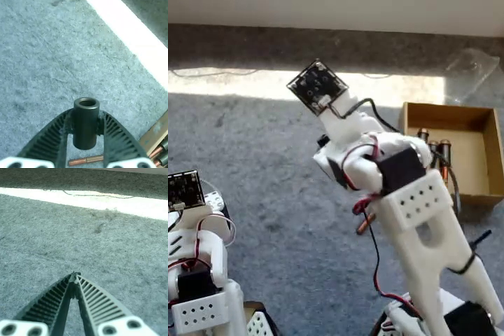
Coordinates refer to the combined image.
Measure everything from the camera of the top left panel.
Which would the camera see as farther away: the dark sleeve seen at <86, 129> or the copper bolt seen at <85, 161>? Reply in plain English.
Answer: That's the copper bolt.
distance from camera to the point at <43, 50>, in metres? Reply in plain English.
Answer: 0.300 m, roughly.
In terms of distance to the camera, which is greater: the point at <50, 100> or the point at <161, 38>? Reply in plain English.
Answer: It's the point at <161, 38>.
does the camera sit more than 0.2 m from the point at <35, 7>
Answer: Yes.
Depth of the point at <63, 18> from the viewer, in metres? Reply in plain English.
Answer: 0.317 m from the camera.
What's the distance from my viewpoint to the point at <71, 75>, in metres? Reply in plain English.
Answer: Maybe 0.296 m.
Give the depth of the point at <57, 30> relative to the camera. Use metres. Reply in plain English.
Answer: Somewhere near 0.310 m.
